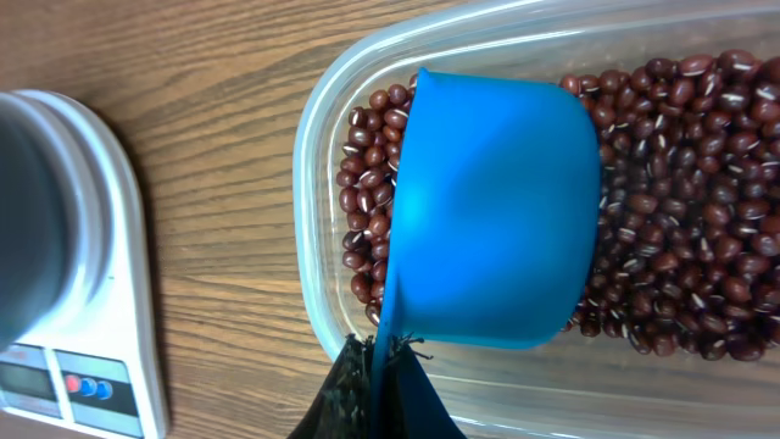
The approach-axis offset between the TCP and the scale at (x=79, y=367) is 4.4 in.
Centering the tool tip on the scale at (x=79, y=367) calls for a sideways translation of 7.7 in left.
